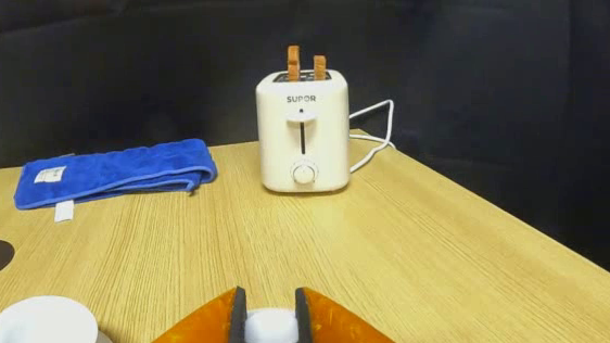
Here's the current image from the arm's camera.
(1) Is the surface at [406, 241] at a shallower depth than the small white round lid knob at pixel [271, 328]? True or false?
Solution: False
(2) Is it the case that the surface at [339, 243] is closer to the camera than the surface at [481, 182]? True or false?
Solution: True
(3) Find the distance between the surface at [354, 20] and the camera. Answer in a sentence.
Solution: Along the camera's viewing axis, the surface at [354, 20] is 67.5 cm out.
